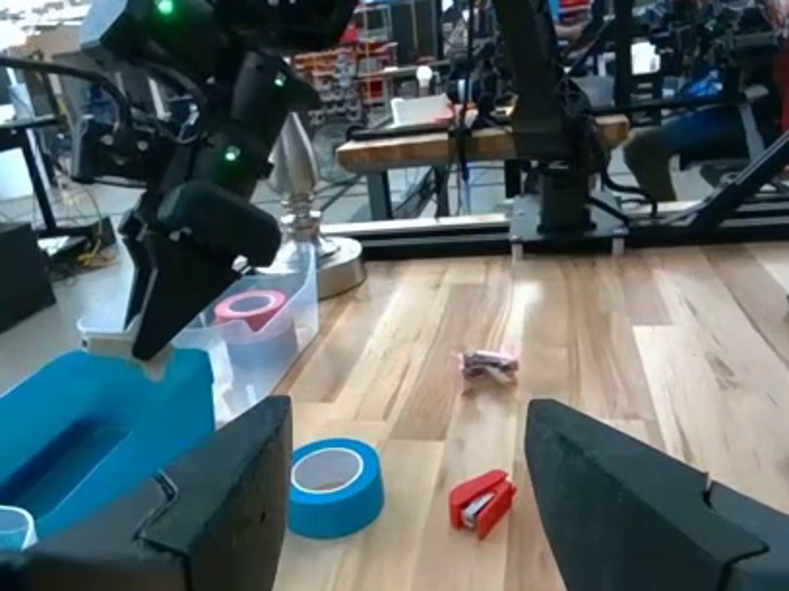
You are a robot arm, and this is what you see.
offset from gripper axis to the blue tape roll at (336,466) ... 1 in left, 6 in down
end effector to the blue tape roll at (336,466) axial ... 9 in
